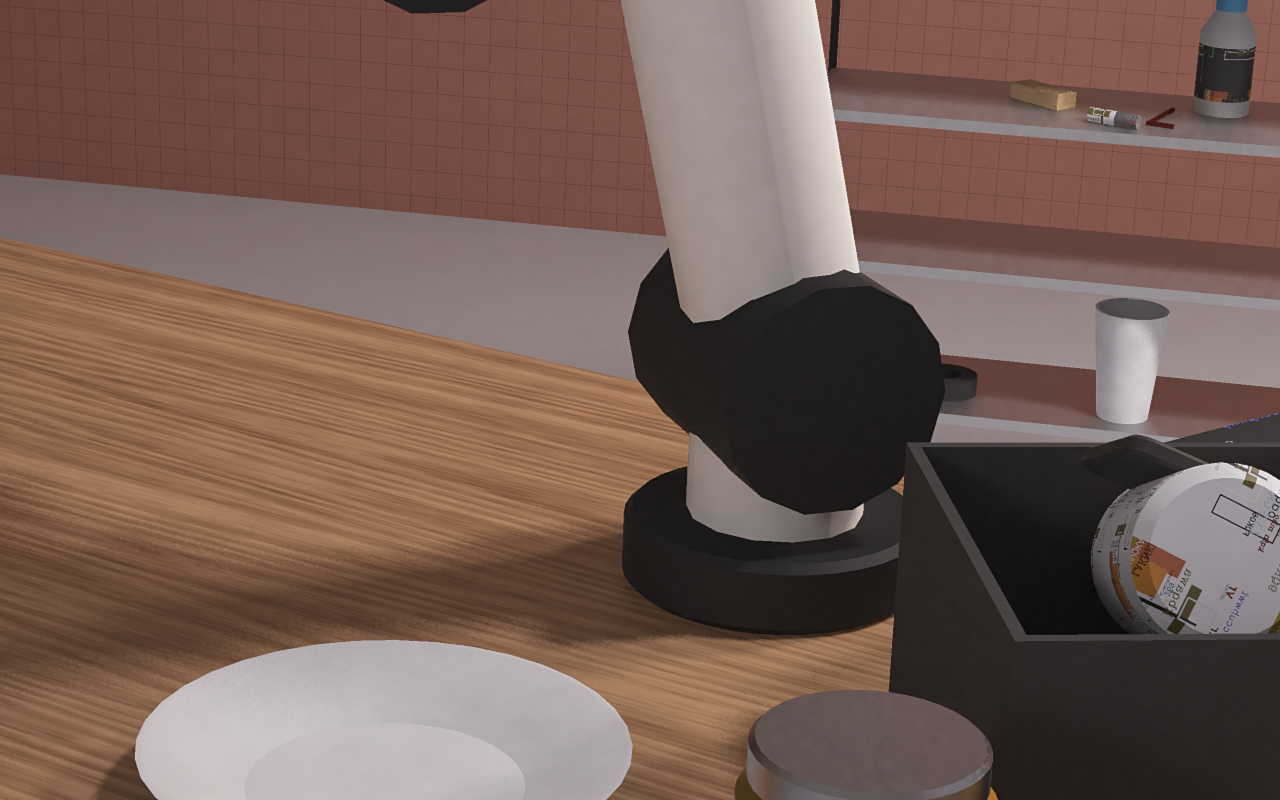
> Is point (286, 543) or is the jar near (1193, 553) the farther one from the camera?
Point (286, 543).
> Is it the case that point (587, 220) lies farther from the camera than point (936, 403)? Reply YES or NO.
YES.
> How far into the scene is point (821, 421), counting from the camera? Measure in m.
About 1.24 metres.
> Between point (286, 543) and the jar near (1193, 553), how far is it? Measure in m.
About 0.48 metres.
